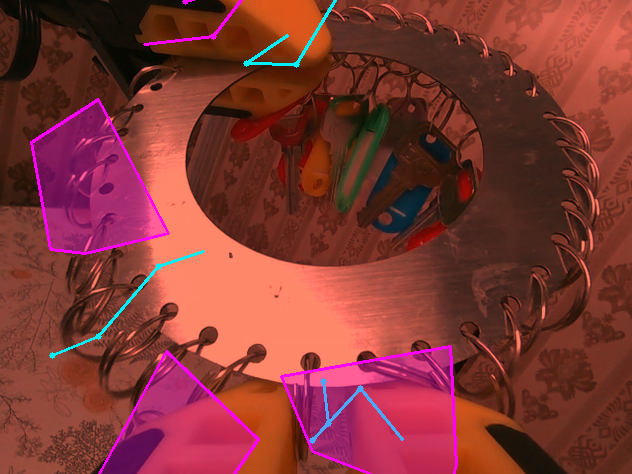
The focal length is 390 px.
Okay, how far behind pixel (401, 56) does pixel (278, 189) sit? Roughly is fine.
0.66 m.
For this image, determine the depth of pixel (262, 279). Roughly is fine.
0.09 m.
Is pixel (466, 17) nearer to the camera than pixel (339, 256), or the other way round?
Pixel (466, 17).
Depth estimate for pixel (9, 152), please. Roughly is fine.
0.62 m.
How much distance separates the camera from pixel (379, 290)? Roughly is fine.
0.09 m.
